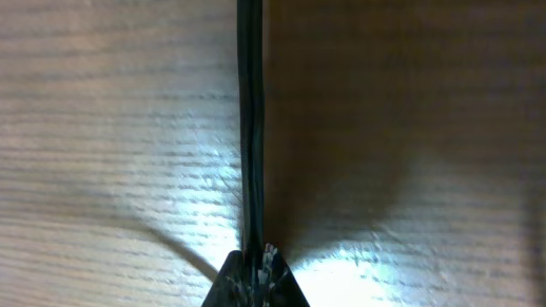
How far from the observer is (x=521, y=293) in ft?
0.288

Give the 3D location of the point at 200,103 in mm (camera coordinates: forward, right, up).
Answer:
(84, -18, 12)

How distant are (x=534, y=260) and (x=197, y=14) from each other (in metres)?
0.097

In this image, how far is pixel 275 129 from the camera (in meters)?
0.083

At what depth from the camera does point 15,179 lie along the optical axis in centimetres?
10.5

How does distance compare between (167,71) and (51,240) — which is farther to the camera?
(51,240)

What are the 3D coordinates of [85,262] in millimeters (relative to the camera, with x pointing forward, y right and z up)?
(113, -65, -38)

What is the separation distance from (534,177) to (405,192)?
26mm

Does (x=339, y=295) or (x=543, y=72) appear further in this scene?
(x=339, y=295)

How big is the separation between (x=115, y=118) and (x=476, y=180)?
0.090 m

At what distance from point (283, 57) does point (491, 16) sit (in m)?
0.040

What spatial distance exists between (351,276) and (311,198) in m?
0.026

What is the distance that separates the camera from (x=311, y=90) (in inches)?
3.09

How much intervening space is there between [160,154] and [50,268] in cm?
7.1

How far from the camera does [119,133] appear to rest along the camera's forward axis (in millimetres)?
92

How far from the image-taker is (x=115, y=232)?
0.105m

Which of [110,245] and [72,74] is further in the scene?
[110,245]

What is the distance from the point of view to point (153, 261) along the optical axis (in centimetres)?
10.7

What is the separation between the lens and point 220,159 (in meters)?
0.089

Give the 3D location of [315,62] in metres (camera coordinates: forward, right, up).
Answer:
(0.076, 0.009, 0.020)

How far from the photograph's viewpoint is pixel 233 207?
0.307 ft
